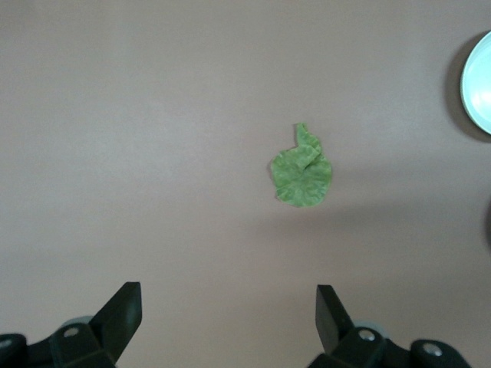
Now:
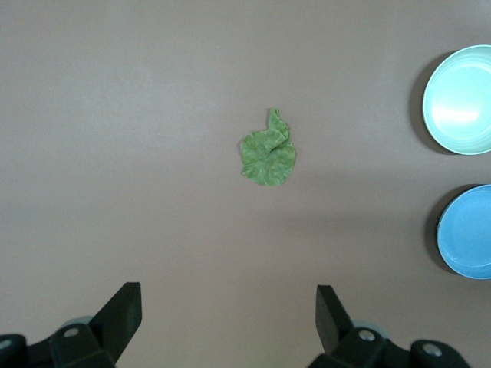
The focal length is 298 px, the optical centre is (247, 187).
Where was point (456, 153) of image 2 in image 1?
out of view
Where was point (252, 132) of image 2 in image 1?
[281, 151]
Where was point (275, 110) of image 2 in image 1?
[303, 124]
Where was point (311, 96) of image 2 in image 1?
[339, 104]
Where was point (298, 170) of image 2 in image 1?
[336, 184]
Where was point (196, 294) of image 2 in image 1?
[244, 336]
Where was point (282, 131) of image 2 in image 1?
[314, 145]
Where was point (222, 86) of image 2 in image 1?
[242, 108]
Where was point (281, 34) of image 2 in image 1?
[297, 44]
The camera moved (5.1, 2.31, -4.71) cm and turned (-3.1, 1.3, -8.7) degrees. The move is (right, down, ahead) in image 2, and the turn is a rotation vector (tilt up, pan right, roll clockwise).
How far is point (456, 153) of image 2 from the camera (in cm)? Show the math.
In image 1: out of view, so can't triangulate
Depth ≈ 59.4 cm
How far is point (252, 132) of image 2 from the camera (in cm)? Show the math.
In image 1: (281, 151)
Lens distortion: small
With the camera's turn undone = (281, 151) rotated by (3.1, -1.3, 8.7) degrees = (281, 140)
Disparity in x = 281 - 252 = 29 px
Pixels from centre = 281 - 247 = 34 px
Depth = (focal length × move right - pixels from centre × move ahead) / disparity = (298 × 5.1 - 34 × (-4.71)) / 29 = (1519.8 - (-160.14)) / 29 = 1679.94 / 29 = 57.9 cm
